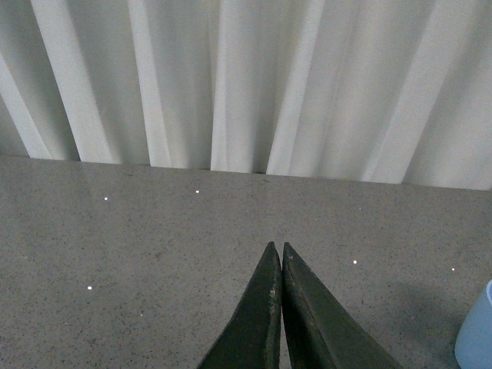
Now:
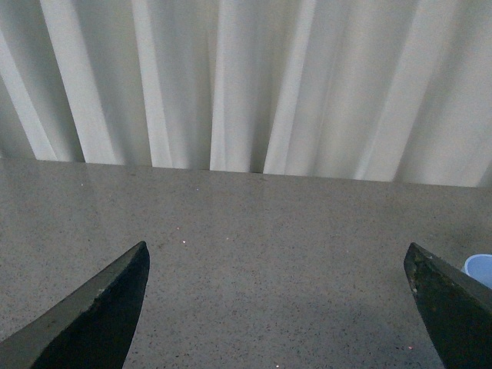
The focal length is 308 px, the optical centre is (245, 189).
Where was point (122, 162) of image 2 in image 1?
[119, 161]
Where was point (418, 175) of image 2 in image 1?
[429, 177]
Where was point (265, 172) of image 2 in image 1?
[268, 173]
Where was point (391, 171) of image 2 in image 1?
[401, 173]
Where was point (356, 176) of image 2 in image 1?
[363, 178]
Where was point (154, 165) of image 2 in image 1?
[152, 165]
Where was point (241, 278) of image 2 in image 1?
[242, 292]
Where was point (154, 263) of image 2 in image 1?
[151, 274]
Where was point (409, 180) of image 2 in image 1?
[419, 182]
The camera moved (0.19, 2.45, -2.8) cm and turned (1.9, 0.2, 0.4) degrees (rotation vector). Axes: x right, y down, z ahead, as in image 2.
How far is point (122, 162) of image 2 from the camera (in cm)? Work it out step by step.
Match in image 1: (119, 161)
Lens distortion: small
Corrected for the turn = (119, 161) rotated by (-1.9, -0.2, -0.4) degrees = (118, 172)
Disparity in y = 172 − 162 = 10 px
Pixels from centre = 172 − 189 = -17 px
Depth = (focal length × move down − pixels from centre × move ahead) / disparity = (308 × 2.45 − (-17) × (-2.8)) / 10 = (754.6 − 47.6) / 10 = 707 / 10 = 70.7 cm
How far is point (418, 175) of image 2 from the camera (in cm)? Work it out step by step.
Match in image 1: (429, 177)
Lens distortion: small
Corrected for the turn = (429, 177) rotated by (-1.9, -0.2, -0.4) degrees = (427, 186)
Disparity in y = 186 − 175 = 11 px
Pixels from centre = 186 − 189 = -3 px
Depth = (focal length × move down − pixels from centre × move ahead) / disparity = (308 × 2.45 − (-3) × (-2.8)) / 11 = (754.6 − 8.4) / 11 = 746.2 / 11 = 67.8 cm
